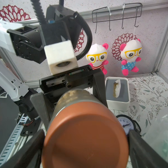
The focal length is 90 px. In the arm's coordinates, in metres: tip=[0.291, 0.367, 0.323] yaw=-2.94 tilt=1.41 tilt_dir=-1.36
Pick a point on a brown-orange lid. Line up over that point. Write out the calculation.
Brown-orange lid: at (84, 135)
Where the gripper would land: (87, 135)
Gap right in the picture: about -0.001 m
Gap up in the picture: about -0.008 m
Picture right, in the arm's axes = (cos(yaw), sin(yaw)) = (cos(-2.94), sin(-2.94)) = (-0.980, -0.200)
Picture up, in the arm's axes = (-sin(yaw), cos(yaw)) = (0.200, -0.980)
Move = gap right * picture right + gap up * picture up = -0.001 * (-0.980, -0.200) + (-0.008) * (0.200, -0.980) = (-0.001, 0.008) m
Target = tip + move = (0.291, 0.367) + (-0.001, 0.008) = (0.290, 0.375) m
Length of the move = sqrt((-0.001)^2 + 0.008^2) = 0.008 m
Lined up already (within 0.02 m)? 0.008 < 0.02, so yes
